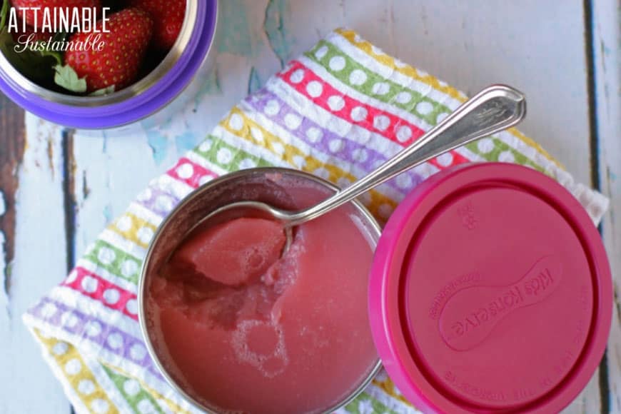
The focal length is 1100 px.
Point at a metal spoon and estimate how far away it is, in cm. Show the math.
Pixel: (420, 150)
Opposite edges: (200, 225), (523, 99)
Span in pixels = √((523 - 200)² + (225 - 99)²) = 347 px
True span ≈ 13.9 cm
Depth = focal length · true span / span in pixels = 1100 · 13.9 / 347 = 44.1 cm
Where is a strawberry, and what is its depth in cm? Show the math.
Pixel: (113, 51)
Opposite edges: (86, 78), (149, 17)
Span in pixels = √((149 - 86)² + (78 - 17)²) = 88 px
True span ≈ 3.7 cm
Depth = focal length · true span / span in pixels = 1100 · 3.7 / 88 = 46.2 cm
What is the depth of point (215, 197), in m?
0.479
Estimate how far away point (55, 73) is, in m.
0.465
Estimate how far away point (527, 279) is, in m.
0.440
